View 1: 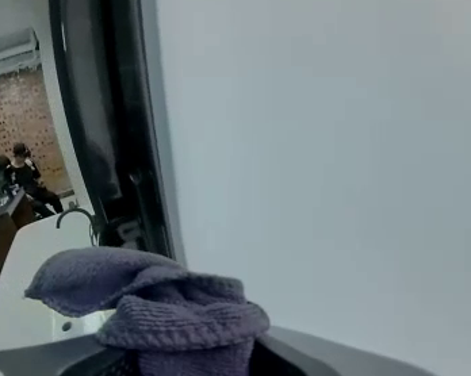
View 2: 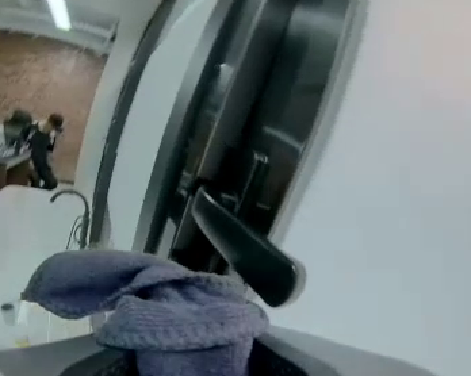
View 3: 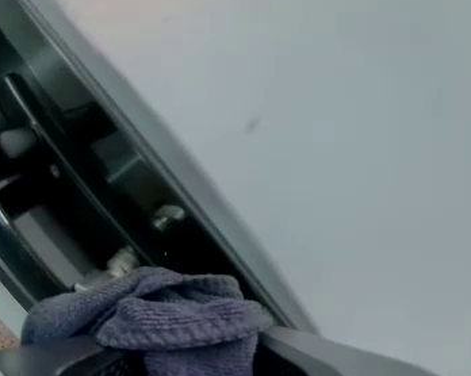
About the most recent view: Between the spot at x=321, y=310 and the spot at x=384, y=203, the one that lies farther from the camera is the spot at x=321, y=310.
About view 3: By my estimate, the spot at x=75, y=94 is 7.9 centimetres from the camera.
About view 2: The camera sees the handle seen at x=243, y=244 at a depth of 11.5 centimetres.
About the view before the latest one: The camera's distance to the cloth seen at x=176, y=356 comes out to 5.5 centimetres.
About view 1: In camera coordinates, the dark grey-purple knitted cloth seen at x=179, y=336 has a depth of 5.8 centimetres.
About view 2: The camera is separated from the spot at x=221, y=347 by 6.0 centimetres.
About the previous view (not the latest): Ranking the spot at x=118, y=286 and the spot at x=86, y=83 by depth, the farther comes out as the spot at x=86, y=83.
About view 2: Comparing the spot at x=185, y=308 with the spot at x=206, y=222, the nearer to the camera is the spot at x=185, y=308.
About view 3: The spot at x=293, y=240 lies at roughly 9.5 centimetres from the camera.
